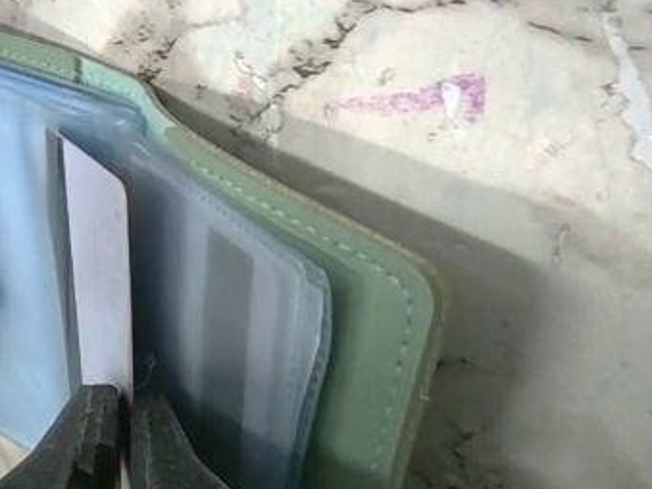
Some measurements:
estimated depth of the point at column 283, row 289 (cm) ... 12.3
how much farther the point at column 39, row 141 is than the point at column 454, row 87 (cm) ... 5.1
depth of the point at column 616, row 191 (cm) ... 9.9
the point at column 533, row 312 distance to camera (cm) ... 10.9
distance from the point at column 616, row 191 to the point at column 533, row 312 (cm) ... 1.8
